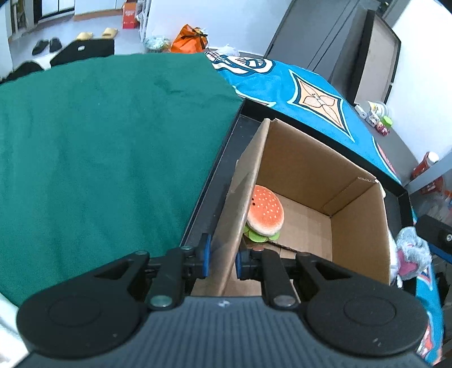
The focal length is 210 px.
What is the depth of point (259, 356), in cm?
3.8
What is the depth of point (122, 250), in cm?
18.4
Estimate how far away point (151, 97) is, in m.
0.303
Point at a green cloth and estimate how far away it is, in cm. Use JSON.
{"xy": [99, 147], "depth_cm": 23.2}
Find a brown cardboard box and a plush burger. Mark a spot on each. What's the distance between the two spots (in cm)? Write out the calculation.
Brown cardboard box: pixel (358, 215), depth ≈ 19.8 cm
Plush burger: pixel (265, 212), depth ≈ 19.7 cm
Gap across the image ≈ 11.1 cm
Depth gap = 19.8 - 19.7 = 0.1 cm
Straight-line distance = √(gap across the image² + depth gap²) = √(11.1² + 0.1²) = 11.1 cm
